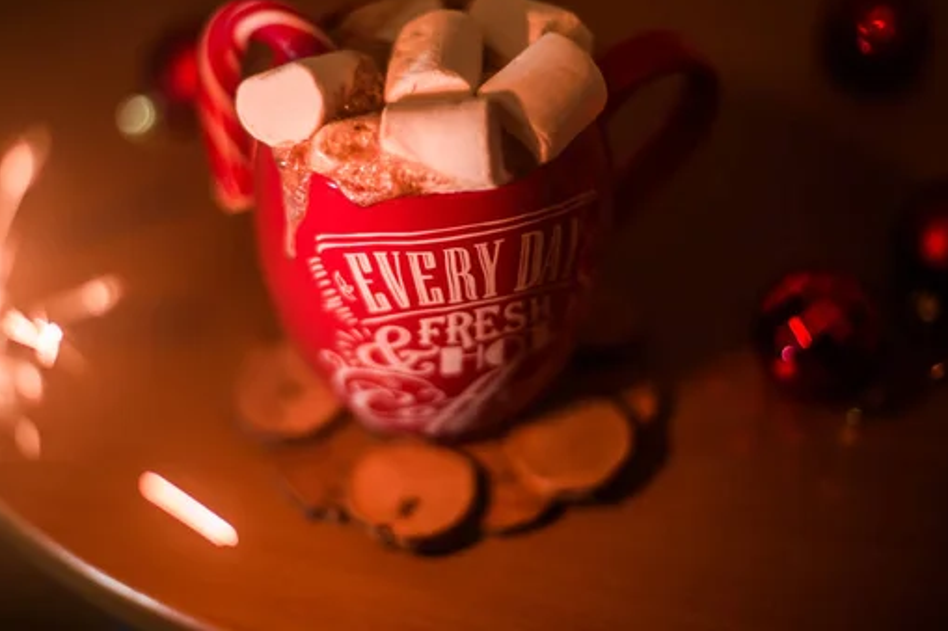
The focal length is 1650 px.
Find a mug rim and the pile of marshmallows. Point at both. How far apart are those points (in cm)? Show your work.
Mug rim: at (459, 196), depth ≈ 40.4 cm
Pile of marshmallows: at (442, 86), depth ≈ 39.9 cm
Difference in the image plane ≈ 2.7 cm
Depth difference = 40.4 − 39.9 = 0.5 cm
Distance = √(difference in the image plane² + depth difference²) = √(2.7² + 0.5²) = 2.7 cm
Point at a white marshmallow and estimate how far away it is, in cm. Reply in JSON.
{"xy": [308, 95], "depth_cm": 39.4}
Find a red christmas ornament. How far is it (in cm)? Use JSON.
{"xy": [818, 334], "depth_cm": 46.9}
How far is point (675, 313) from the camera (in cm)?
51.9
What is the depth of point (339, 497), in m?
0.477
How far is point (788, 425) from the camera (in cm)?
49.2
